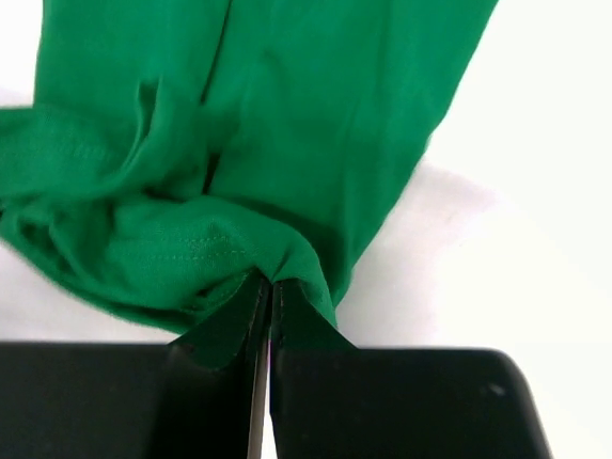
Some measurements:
Prompt: Compute the norm of the vector from the cloth seen at <304, 93> to point <330, 244>. Roughly is fine. Reply in plain English.
Response: Approximately 3 in.

Prompt: I need the actual distance from point <445, 307> to point <569, 295>, not the on-screen one. Roughly is fine. Reply in plain English.
Response: Close to 2 in.

Prompt: Say the depth of point <569, 295>. Roughly is fine. Reply in plain English.
Response: Somewhere near 8 in.

Prompt: 3 in: is the cloth seen at <304, 93> farther than that from the camera?
Response: yep

